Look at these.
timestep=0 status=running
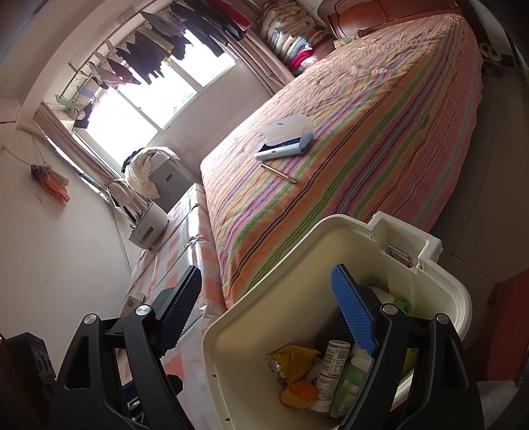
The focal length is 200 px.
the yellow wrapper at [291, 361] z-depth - 205 mm
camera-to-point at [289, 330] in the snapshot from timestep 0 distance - 229 mm
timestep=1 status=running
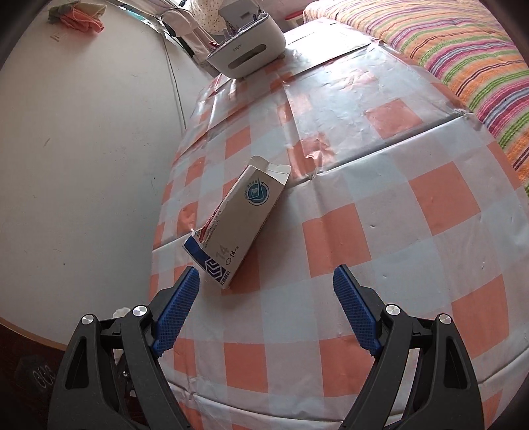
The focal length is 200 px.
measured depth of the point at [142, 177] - 581 mm
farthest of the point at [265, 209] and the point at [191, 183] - the point at [191, 183]
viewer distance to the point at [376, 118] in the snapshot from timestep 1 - 189 mm
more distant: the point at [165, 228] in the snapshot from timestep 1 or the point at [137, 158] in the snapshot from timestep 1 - the point at [137, 158] in the snapshot from timestep 1
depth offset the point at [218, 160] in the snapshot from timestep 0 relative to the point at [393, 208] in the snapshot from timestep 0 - 613 mm
